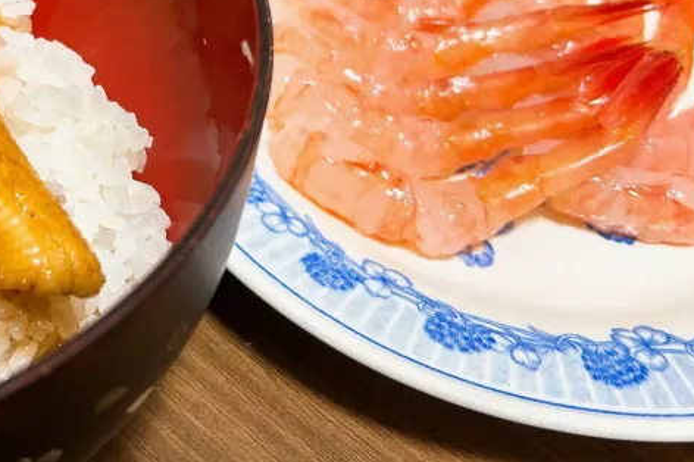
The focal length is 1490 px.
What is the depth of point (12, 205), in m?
0.228
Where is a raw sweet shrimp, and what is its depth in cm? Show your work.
Pixel: (475, 192)
Endpoints: (325, 209), (672, 89)
Span in the image = √((672 - 325)² + (209 - 89)²) = 367 px
Actual span ≈ 7.5 cm
Distance from the camera = focal length × actual span / span in the image = 1490 × 7.5 / 367 = 30.4 cm
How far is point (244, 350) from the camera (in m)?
0.280
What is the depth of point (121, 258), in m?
0.245
